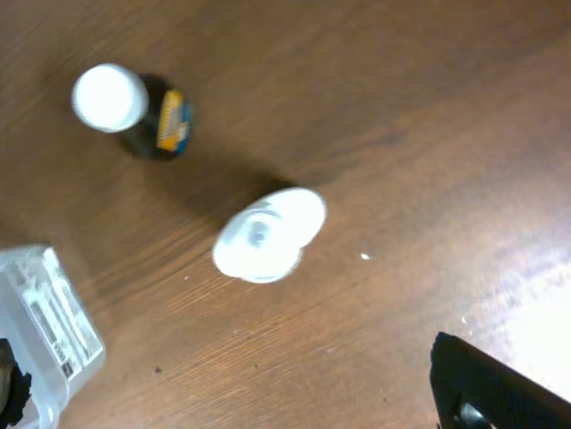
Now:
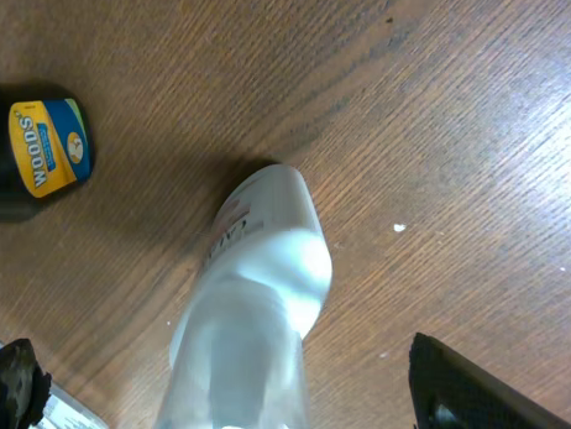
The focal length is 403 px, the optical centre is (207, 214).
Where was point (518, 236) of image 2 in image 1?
[439, 287]
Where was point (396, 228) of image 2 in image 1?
[363, 256]
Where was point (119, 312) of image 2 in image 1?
[154, 258]
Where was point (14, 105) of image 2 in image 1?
[170, 90]
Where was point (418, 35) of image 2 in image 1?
[406, 139]
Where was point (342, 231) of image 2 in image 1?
[328, 248]
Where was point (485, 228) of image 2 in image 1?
[419, 275]
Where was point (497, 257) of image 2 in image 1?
[423, 299]
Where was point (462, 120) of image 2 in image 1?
[420, 199]
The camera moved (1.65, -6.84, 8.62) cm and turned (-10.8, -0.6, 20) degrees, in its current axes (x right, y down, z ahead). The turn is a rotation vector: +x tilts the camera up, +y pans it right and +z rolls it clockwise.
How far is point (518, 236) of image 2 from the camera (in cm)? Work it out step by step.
Match in image 1: (439, 287)
Lens distortion: small
Corrected for the turn = (439, 287) rotated by (10.8, 0.6, -20) degrees = (443, 127)
Disparity in y = 127 − 236 = -109 px
Pixels from centre = 127 − 214 = -87 px
Depth = (focal length × move down − pixels from centre × move ahead) ÷ disparity = (403 × (-6.84) − (-87) × 8.62) ÷ (-109) = (-2756.52 − (-749.94)) ÷ (-109) = -2006.58 ÷ (-109) = 18.4 cm
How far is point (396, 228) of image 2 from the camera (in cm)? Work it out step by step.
Match in image 1: (363, 256)
Lens distortion: small
Corrected for the turn = (363, 256) rotated by (10.8, 0.6, -20) degrees = (361, 124)
Disparity in y = 124 − 228 = -104 px
Pixels from centre = 124 − 214 = -90 px
Depth = (focal length × move down − pixels from centre × move ahead) ÷ disparity = (403 × (-6.84) − (-90) × 8.62) ÷ (-104) = (-2756.52 − (-775.8)) ÷ (-104) = -1980.72 ÷ (-104) = 19.0 cm
